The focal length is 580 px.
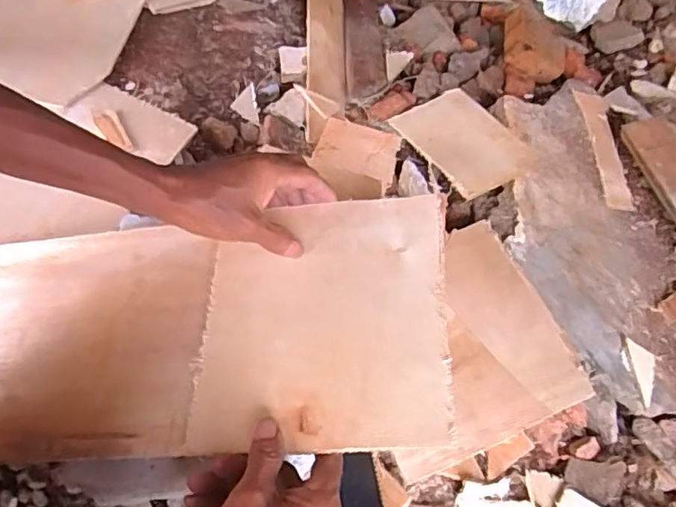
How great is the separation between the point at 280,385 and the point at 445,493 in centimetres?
21.1

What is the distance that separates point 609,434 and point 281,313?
350mm

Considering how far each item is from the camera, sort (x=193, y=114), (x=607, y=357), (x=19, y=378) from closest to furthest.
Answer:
(x=19, y=378)
(x=607, y=357)
(x=193, y=114)

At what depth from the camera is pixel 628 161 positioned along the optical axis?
74.6 cm

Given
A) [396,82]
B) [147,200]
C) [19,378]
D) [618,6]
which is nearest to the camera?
[147,200]

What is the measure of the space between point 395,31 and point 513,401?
0.57 metres

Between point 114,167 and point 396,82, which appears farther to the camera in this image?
point 396,82

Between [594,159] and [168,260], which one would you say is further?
[594,159]

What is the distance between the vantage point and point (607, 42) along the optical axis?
3.039ft

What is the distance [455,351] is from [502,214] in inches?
7.11

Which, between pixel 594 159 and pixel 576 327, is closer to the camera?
pixel 576 327

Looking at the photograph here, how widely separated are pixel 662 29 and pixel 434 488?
83.8 centimetres

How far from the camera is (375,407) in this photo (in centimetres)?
40.3

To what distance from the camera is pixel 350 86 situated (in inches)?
30.02

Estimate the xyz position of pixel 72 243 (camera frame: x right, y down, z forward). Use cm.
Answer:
(-26.1, -1.0, 56.3)

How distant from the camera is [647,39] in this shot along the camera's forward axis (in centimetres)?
93.3

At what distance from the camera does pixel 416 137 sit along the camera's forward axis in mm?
742

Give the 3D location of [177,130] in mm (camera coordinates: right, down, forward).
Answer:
(-190, -145, 679)

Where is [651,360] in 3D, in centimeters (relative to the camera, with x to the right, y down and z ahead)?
(31.7, 10.8, 58.5)

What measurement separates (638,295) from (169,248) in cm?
49.8

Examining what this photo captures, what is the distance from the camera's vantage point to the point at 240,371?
17.26 inches

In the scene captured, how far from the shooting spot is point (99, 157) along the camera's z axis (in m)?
0.39

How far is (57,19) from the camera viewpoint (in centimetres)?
73.2
